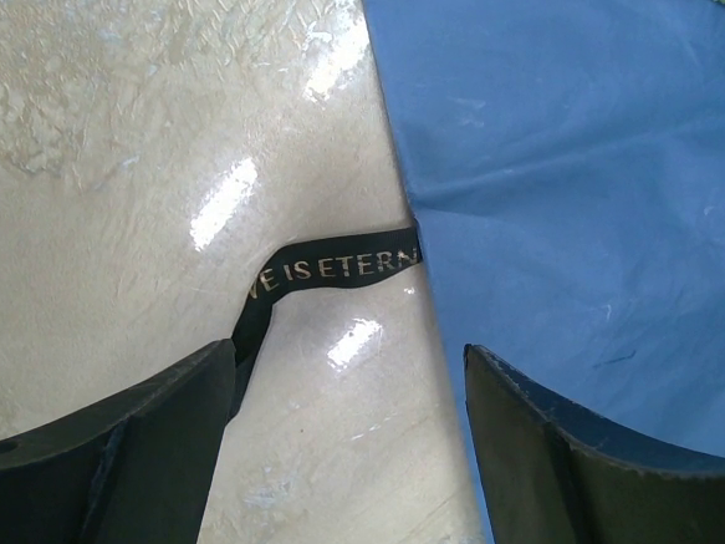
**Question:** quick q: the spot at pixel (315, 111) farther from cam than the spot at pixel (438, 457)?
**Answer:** Nope

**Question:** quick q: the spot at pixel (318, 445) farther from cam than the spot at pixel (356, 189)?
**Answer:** Yep

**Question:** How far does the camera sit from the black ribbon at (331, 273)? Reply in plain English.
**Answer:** I'd estimate 21.5 cm.

